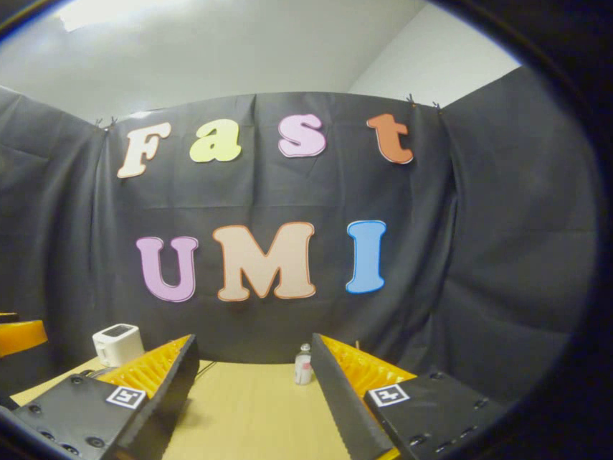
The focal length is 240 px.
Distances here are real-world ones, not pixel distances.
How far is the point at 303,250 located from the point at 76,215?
101.3 centimetres

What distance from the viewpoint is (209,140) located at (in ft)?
2.697

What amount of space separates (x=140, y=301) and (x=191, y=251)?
35.8 centimetres

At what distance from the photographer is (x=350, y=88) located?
1.875 m

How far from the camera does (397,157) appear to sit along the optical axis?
0.903 metres

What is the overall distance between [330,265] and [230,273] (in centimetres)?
37.2

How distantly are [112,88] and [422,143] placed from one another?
7.841 feet

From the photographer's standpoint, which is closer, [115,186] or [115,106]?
[115,186]

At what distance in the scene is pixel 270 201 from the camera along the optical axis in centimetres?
82.5

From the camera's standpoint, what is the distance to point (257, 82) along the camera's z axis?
5.237ft

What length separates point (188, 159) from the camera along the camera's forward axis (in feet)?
2.620

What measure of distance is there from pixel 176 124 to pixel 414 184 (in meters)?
1.082

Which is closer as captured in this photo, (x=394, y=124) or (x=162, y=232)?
(x=162, y=232)

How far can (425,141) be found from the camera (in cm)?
91.8

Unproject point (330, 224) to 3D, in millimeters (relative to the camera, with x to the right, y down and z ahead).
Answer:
(92, -24, 847)

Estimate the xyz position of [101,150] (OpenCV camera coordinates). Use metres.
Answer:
(-1.006, -0.498, 0.751)

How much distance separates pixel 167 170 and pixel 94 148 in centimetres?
50.6

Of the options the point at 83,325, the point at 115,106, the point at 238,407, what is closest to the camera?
the point at 238,407

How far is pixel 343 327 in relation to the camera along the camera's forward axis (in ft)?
2.747

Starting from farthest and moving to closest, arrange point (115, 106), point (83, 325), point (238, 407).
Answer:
point (115, 106) > point (83, 325) > point (238, 407)

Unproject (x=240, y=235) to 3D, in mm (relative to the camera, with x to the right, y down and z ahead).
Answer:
(-237, 20, 801)

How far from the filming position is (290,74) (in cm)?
158.9
